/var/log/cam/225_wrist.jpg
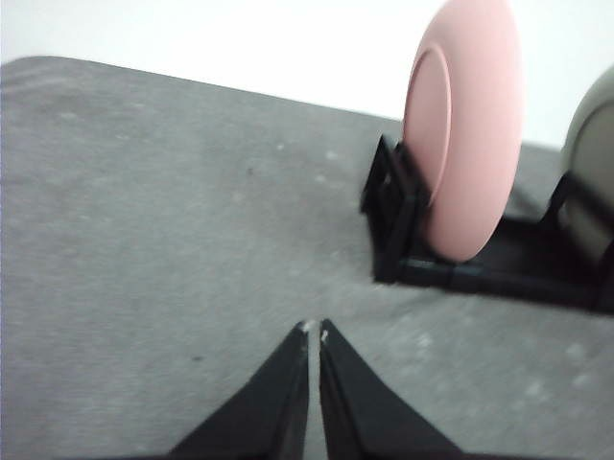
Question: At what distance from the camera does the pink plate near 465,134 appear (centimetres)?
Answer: roughly 26.6 cm

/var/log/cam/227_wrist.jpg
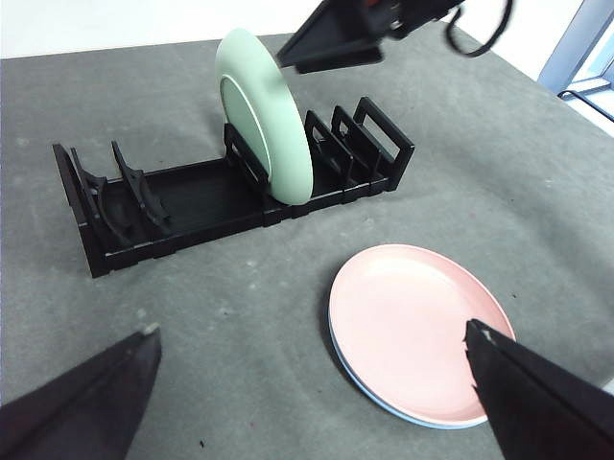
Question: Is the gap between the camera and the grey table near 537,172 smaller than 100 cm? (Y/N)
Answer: Y

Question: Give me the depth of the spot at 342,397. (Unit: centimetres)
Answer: roughly 41.0 cm

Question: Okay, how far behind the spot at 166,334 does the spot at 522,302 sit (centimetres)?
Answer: roughly 12.0 cm

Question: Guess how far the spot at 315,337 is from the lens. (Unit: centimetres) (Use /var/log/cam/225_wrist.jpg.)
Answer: roughly 28.4 cm

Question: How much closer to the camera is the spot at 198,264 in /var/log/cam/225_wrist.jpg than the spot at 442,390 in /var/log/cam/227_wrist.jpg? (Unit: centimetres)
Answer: 10.6 cm

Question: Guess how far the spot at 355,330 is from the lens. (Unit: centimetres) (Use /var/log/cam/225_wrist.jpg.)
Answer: roughly 29.8 cm

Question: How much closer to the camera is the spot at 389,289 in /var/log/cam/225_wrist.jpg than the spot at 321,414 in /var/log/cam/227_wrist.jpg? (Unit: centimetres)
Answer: 5.3 cm

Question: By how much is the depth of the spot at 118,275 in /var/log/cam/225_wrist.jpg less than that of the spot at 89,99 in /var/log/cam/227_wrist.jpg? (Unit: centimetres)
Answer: 32.4 cm

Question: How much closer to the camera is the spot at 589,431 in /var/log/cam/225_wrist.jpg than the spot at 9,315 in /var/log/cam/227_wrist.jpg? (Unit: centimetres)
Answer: 13.1 cm

